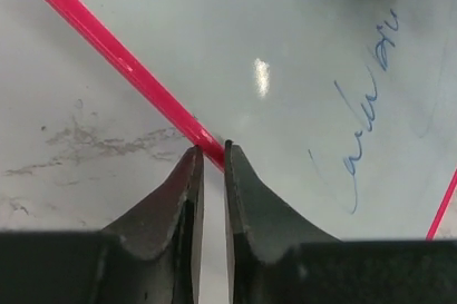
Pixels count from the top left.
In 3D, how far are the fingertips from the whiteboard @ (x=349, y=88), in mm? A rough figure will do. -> The fingertips are 80 mm from the whiteboard.
